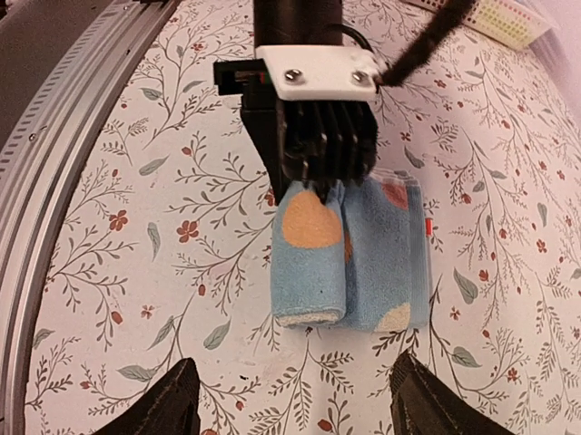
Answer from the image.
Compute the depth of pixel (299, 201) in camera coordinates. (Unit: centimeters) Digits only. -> 20.1
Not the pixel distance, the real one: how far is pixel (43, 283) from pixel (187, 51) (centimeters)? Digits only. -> 30.0
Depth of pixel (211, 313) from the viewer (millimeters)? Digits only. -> 207
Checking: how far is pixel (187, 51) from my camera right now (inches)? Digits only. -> 12.9
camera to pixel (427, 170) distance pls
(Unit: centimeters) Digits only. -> 27.9
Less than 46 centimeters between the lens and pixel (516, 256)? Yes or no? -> yes
